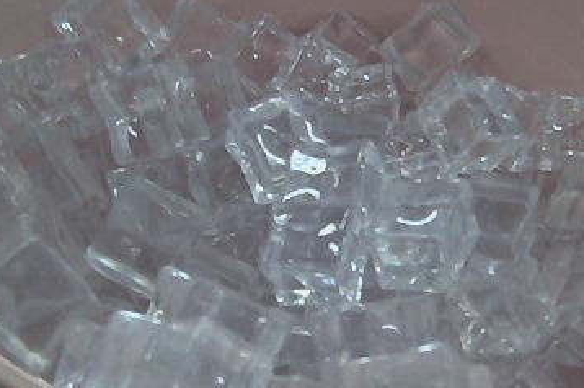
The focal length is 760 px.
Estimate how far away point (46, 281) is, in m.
0.163
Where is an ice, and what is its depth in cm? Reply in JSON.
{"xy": [436, 39], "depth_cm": 24.6}
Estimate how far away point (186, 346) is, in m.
0.141
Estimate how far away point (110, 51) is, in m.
0.224
